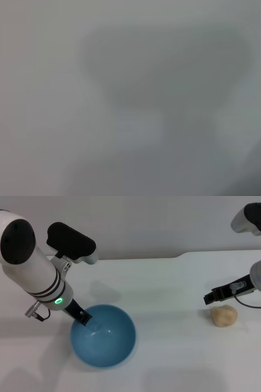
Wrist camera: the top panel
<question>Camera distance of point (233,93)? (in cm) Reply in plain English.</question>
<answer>Close to 27.3 centimetres.</answer>
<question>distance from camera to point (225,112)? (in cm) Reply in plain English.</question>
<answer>That's 27.1 centimetres.</answer>
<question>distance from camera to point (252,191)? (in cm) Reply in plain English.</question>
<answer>25.5 centimetres.</answer>
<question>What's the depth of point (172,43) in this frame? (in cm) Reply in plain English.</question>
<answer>I'd estimate 28.9 centimetres.</answer>
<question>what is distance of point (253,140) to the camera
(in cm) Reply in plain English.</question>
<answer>Its depth is about 26.3 centimetres.</answer>
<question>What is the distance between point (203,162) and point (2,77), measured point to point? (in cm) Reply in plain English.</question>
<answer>Looks like 13.7 centimetres.</answer>
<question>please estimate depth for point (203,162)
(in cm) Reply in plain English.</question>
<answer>It's 26.4 centimetres away.</answer>
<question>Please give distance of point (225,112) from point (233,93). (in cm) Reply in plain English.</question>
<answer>Around 1.3 centimetres.</answer>
